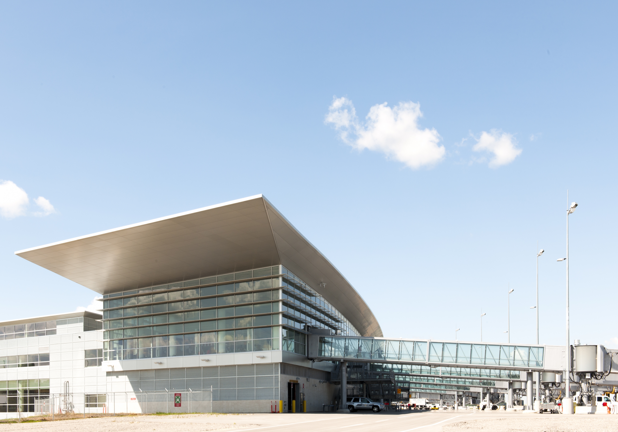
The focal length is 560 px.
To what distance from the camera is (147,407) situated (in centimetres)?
4725

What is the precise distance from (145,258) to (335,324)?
22.0 m

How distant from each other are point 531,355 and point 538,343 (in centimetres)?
198

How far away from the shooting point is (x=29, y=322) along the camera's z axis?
5931 cm

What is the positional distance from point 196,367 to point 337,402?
19.2 metres

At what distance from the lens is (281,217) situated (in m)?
38.1

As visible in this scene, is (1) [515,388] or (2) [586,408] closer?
(2) [586,408]

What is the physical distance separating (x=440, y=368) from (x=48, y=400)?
1784 inches

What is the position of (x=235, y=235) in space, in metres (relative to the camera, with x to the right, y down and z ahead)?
(-5.20, 1.36, 39.66)

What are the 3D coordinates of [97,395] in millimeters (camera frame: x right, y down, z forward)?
(-19456, 16478, 51469)

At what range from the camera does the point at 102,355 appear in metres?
52.0

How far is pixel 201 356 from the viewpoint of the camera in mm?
45531

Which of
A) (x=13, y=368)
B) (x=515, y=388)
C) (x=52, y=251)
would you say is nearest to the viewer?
(x=52, y=251)

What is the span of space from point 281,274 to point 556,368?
2284 cm

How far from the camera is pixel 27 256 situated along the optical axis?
147 ft

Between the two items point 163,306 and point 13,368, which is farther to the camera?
point 13,368

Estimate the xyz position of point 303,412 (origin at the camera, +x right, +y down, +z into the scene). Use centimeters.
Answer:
(-42, 1608, 4588)

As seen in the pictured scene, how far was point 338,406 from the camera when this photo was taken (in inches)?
2191

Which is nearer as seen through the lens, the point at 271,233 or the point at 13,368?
the point at 271,233

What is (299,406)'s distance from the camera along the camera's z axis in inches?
1805

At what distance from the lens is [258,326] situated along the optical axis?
4369cm

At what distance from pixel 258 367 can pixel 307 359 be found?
238 inches

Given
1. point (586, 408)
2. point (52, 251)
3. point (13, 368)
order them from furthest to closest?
point (13, 368) → point (52, 251) → point (586, 408)
